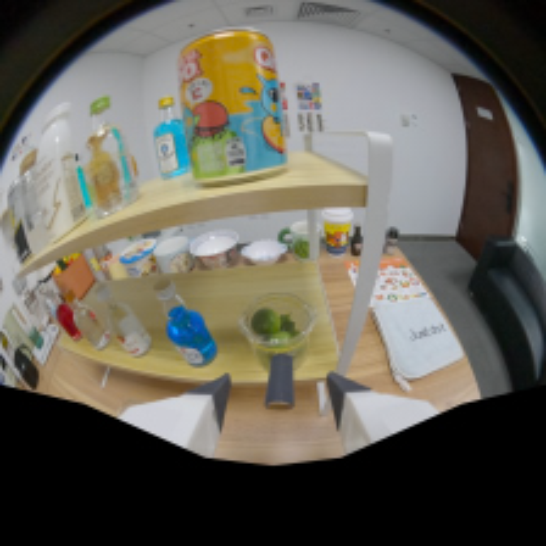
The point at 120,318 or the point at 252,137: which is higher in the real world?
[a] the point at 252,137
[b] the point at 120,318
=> [a]
